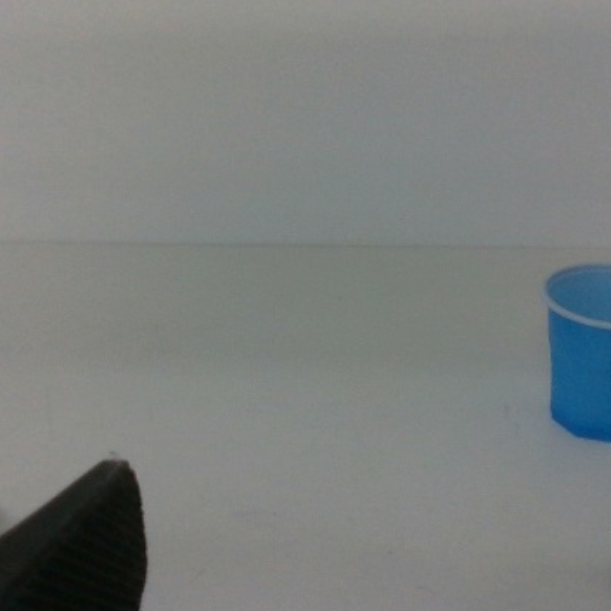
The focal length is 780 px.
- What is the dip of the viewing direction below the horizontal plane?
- 27°
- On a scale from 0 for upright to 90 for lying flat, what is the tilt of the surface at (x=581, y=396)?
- 10°
